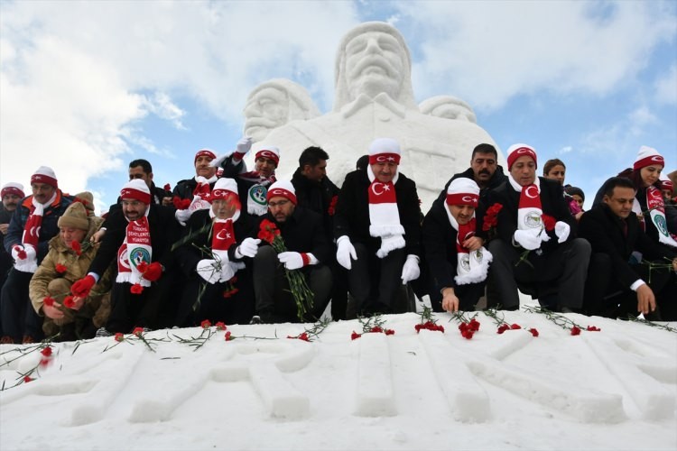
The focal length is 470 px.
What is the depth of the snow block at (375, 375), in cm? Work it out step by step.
Edges: (376, 333), (375, 417)
Real span ≈ 33.9 cm
Span in the image = sqrt((376 - 375)^2 + (417 - 333)^2) = 84 px
Distance from the camera = focal length * real span / span in the image = 470 * 33.9 / 84 = 189.7 cm
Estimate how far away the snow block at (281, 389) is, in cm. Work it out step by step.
Edges: (249, 367), (301, 419)
Real span ≈ 27.0 cm
Span in the image = sqrt((301 - 249)^2 + (419 - 367)^2) = 74 px
Distance from the camera = focal length * real span / span in the image = 470 * 27.0 / 74 = 171.5 cm
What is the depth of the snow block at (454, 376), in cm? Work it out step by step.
Edges: (437, 331), (477, 423)
Real span ≈ 39.4 cm
Span in the image = sqrt((477 - 437)^2 + (423 - 331)^2) = 100 px
Distance from the camera = focal length * real span / span in the image = 470 * 39.4 / 100 = 185.2 cm
